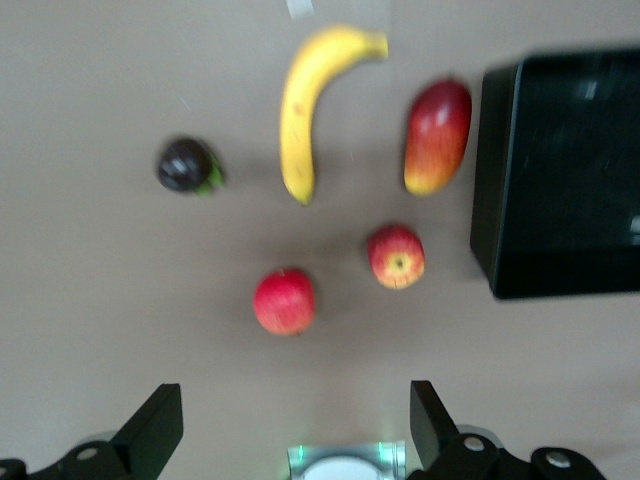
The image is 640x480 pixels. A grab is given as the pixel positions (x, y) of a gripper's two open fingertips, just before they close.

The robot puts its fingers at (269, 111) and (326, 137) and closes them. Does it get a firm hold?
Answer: Yes

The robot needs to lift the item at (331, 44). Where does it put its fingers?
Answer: [[276, 89], [325, 116]]

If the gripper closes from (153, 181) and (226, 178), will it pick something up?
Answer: Yes

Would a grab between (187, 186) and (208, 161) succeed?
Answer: No

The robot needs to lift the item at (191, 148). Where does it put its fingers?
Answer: [[162, 134], [212, 194]]

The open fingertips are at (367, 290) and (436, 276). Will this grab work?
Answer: No

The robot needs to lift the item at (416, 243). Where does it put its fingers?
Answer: [[362, 263], [429, 240]]

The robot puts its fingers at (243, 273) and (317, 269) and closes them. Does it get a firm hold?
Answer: No

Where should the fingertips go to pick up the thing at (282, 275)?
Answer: [[249, 295], [320, 307]]

